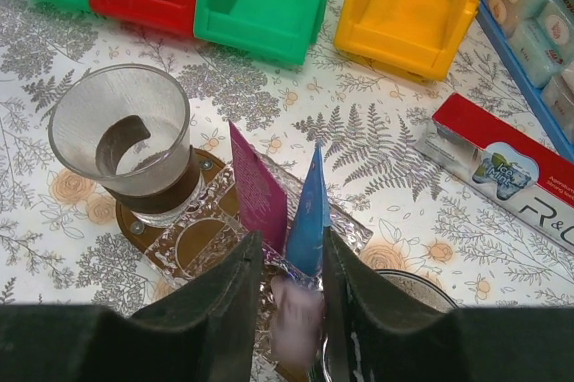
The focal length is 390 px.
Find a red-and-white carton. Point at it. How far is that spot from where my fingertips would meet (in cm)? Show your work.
Where the fingertips would meet: pixel (291, 240), depth ≈ 14.9 cm
Red-and-white carton: pixel (511, 169), depth ≈ 33.3 cm
Forward = object depth − fingertip depth = 33.3 − 14.9 = 18.4 cm
Right of the fingertips ≈ 18.6 cm
Down from the fingertips ≈ -3.6 cm
Straight-line distance = √(forward² + right² + down²) = √(18.4² + 18.6² + (-3.6)²) = 26.4 cm
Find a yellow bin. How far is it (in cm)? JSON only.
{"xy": [409, 10], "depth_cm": 46.7}
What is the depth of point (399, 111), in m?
0.408
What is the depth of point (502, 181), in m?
0.344
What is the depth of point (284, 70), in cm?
42.6
